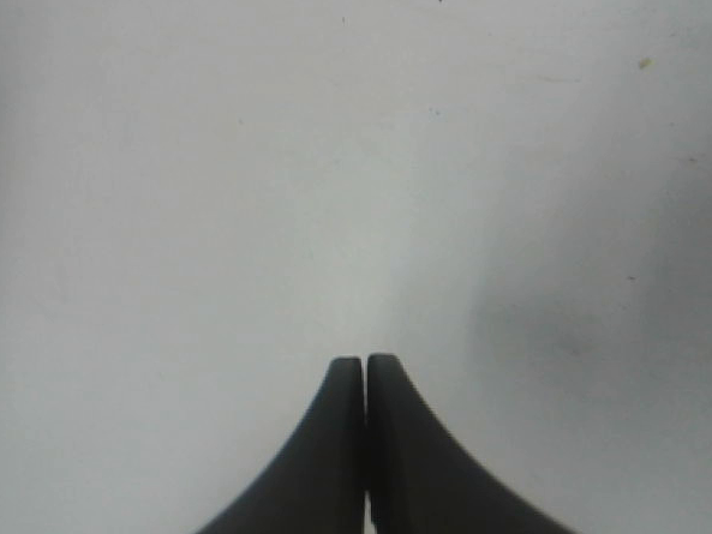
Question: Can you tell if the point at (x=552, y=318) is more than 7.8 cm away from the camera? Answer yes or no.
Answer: Yes

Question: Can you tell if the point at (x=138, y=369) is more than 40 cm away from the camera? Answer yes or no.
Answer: No

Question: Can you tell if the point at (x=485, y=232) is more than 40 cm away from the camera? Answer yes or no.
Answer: No

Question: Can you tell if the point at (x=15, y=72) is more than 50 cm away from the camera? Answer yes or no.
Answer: No

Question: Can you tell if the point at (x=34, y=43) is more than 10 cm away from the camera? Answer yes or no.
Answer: Yes

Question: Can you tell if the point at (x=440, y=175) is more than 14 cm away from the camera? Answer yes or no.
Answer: Yes

